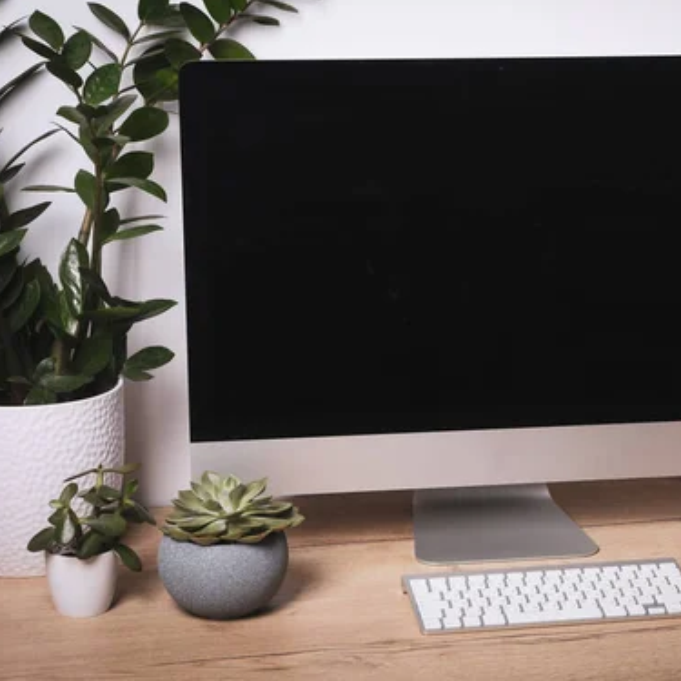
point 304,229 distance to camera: 182.3 centimetres
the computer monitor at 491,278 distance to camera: 185.8 centimetres
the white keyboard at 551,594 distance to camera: 175.4 centimetres
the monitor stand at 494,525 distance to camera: 193.2 centimetres
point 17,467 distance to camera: 182.2 centimetres
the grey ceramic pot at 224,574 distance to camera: 170.2 centimetres
